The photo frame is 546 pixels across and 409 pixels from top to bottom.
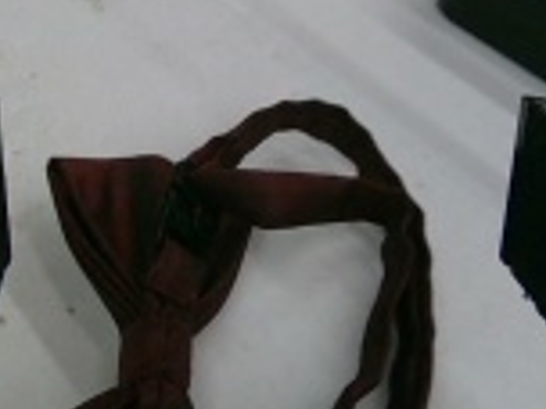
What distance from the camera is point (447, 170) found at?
0.804ft

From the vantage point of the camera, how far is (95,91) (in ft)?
0.811

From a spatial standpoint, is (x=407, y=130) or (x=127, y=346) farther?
(x=407, y=130)

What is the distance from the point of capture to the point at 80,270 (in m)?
0.199

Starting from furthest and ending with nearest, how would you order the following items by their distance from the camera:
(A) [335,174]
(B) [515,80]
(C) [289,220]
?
(B) [515,80] → (A) [335,174] → (C) [289,220]

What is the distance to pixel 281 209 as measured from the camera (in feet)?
0.685

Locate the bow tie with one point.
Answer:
(152, 321)

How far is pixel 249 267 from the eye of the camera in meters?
0.209

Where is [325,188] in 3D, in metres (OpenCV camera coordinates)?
(0.013, -0.005, 0.217)

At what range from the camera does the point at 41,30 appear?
0.874 feet

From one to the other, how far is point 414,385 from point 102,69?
14.0 centimetres

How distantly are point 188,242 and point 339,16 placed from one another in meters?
0.138

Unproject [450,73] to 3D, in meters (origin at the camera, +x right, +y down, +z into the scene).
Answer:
(0.061, -0.046, 0.280)

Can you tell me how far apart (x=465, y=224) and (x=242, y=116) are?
74 millimetres

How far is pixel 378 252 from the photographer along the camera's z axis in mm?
219

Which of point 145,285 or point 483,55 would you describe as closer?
point 145,285

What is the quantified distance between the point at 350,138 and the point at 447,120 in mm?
38

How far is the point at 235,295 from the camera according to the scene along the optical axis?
0.662 feet
